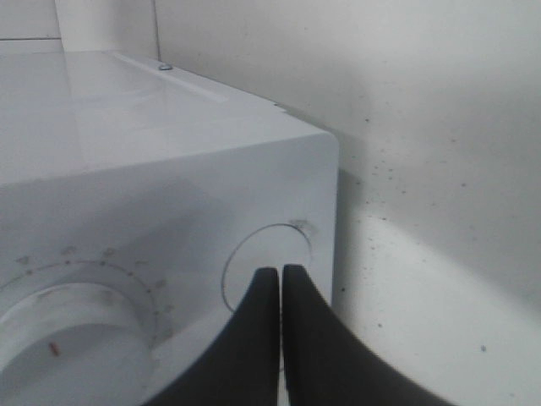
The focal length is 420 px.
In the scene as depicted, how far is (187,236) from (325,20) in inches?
3.65

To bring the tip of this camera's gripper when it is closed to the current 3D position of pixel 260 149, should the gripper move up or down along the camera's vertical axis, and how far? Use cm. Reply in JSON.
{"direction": "up", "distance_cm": 4.2}

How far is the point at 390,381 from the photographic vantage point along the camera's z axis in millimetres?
66

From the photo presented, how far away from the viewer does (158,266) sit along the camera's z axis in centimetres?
11.7

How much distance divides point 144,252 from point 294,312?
4.6cm

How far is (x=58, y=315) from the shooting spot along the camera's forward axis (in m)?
0.10

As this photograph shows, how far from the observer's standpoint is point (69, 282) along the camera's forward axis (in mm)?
106

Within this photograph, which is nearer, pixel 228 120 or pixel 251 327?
pixel 251 327

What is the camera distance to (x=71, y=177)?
0.10 m

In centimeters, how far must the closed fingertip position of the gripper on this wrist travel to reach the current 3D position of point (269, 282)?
1.7

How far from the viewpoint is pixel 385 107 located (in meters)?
0.14

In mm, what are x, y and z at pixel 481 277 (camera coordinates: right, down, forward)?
(58, 25, 118)

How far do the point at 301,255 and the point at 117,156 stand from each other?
0.07 m

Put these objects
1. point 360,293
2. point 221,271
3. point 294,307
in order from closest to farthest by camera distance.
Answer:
point 294,307, point 221,271, point 360,293

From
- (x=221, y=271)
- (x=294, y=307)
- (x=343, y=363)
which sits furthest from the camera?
(x=221, y=271)

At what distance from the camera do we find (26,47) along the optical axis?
0.64 metres

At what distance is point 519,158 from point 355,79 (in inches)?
2.44

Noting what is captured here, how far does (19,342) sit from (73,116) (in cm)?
7.5

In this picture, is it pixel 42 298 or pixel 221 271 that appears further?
pixel 221 271

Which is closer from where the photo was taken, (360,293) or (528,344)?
(528,344)

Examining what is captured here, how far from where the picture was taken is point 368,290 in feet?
0.53

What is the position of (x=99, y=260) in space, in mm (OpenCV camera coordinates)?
(-44, 18, 108)

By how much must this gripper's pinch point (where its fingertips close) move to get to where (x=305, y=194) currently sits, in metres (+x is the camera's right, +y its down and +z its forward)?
(0.011, -0.029, 0.013)

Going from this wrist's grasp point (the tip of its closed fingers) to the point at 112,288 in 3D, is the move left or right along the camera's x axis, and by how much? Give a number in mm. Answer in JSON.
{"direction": "left", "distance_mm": 42}

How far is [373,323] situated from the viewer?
0.529 ft

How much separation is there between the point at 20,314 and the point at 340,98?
118 millimetres

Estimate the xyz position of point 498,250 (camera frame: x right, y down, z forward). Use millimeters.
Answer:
(59, 16, 112)
